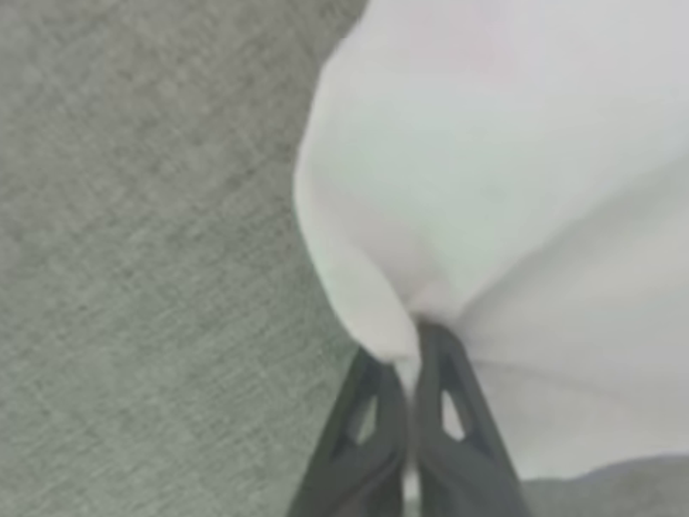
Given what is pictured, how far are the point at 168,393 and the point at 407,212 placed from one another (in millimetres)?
51

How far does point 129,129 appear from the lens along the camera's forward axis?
0.107 metres

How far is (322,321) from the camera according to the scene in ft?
0.358

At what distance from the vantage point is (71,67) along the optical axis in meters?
0.106

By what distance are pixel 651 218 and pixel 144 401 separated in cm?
8.6

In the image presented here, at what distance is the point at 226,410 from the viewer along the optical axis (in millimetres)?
117

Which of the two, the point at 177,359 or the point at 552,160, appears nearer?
the point at 552,160

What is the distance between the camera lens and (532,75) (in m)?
0.092

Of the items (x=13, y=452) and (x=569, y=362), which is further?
(x=13, y=452)

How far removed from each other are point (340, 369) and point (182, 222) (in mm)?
33

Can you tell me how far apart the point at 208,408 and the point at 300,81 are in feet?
0.182

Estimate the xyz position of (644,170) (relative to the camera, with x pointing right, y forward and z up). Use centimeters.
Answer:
(4.2, 9.2, 1.3)

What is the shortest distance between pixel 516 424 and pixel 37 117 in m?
0.086

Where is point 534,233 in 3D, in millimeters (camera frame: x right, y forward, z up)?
(27, 97, 4)

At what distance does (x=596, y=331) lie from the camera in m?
0.102

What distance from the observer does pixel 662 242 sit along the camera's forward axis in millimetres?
95

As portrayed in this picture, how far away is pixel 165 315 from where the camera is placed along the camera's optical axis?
114mm

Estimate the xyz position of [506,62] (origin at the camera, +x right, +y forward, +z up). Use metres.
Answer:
(0.022, 0.093, 0.026)

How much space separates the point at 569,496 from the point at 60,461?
0.089 m

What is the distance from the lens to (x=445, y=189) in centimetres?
9.8

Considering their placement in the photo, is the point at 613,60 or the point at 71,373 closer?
the point at 613,60
